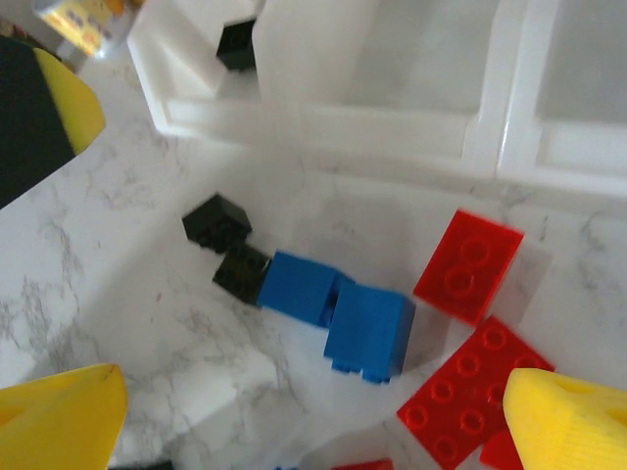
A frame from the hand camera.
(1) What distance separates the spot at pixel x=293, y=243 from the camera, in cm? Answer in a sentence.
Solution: The estimated depth of the spot at pixel x=293, y=243 from the camera is 24.8 cm.
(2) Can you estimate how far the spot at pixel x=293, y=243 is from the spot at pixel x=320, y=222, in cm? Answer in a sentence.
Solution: The 3D distance between the spot at pixel x=320, y=222 and the spot at pixel x=293, y=243 comes to 2.2 cm.
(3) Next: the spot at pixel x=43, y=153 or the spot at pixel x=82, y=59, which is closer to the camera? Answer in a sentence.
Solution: Of the spot at pixel x=43, y=153 and the spot at pixel x=82, y=59, nearest the camera position is the spot at pixel x=43, y=153.
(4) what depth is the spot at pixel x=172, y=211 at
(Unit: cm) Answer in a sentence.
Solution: The estimated depth of the spot at pixel x=172, y=211 from the camera is 30.4 cm.
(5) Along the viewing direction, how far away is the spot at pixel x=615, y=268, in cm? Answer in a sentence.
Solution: The spot at pixel x=615, y=268 sits 17.2 cm from the camera.
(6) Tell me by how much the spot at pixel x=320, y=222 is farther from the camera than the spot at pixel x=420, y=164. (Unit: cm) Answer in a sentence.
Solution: Along the depth axis, the spot at pixel x=320, y=222 lies beyond the spot at pixel x=420, y=164 by 4.9 cm.
